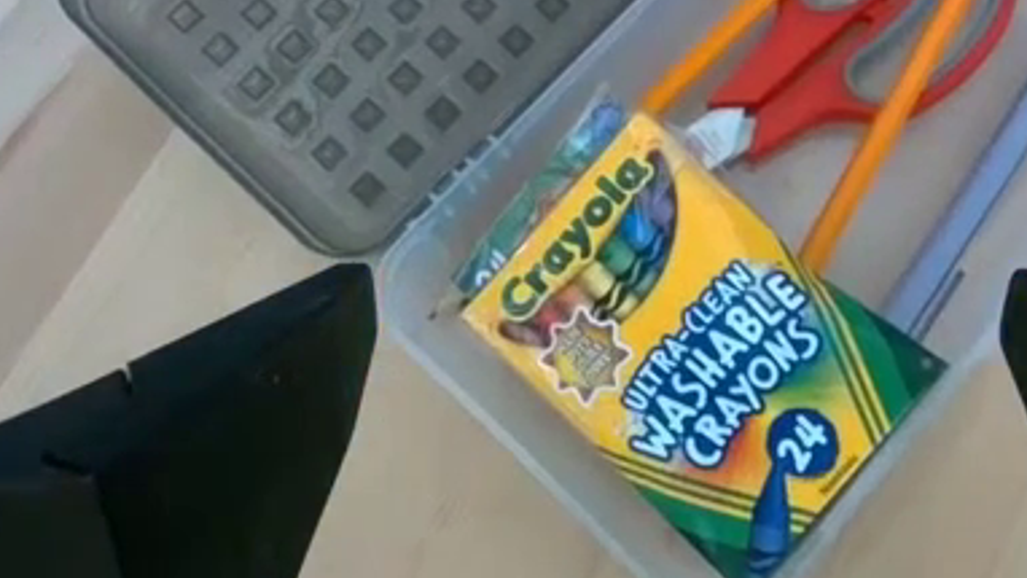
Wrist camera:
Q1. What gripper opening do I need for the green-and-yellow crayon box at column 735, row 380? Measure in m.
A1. 0.07 m

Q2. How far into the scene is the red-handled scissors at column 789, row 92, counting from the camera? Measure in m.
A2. 0.27 m

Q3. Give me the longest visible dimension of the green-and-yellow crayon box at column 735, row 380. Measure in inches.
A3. 4 in

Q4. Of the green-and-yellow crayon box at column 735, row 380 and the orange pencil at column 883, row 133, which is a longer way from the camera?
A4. the orange pencil

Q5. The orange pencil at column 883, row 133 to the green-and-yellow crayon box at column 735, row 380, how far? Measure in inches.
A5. 3 in

